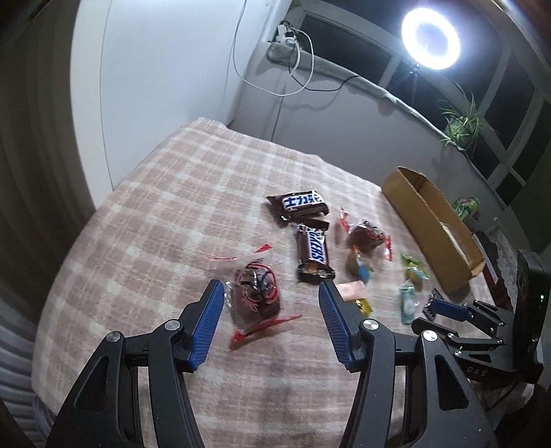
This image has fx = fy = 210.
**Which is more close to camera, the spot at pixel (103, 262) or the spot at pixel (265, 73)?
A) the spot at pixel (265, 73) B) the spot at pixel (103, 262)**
B)

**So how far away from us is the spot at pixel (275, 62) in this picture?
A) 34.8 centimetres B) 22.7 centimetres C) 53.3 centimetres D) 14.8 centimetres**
C)

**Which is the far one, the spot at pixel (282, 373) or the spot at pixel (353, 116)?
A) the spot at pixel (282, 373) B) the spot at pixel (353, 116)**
B)

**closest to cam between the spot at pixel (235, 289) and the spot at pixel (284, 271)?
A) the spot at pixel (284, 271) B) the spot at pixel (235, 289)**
B)

